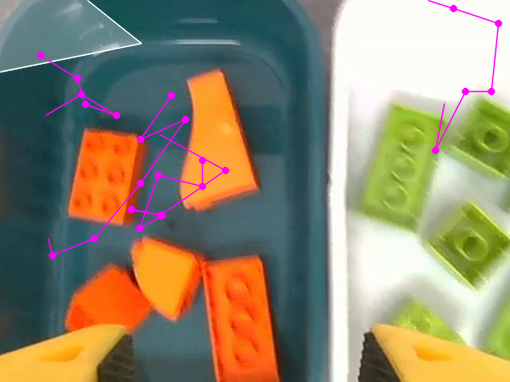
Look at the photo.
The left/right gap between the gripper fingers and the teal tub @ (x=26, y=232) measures 118mm left.
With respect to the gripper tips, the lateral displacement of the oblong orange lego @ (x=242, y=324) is 2mm left.
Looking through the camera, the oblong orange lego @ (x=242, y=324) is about 288mm away.
